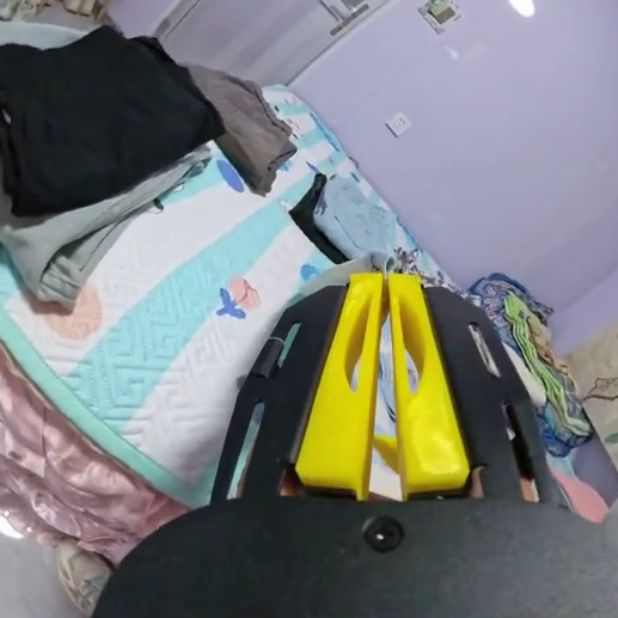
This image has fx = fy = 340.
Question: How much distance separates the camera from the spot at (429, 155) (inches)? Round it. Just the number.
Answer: 69

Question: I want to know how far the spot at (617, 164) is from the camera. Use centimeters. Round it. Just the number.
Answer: 143

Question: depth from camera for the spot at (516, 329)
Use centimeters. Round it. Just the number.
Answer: 163

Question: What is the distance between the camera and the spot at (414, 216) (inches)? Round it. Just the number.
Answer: 77

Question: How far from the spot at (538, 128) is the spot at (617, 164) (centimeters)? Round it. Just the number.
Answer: 67

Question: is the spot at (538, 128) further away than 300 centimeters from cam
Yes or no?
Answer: No.

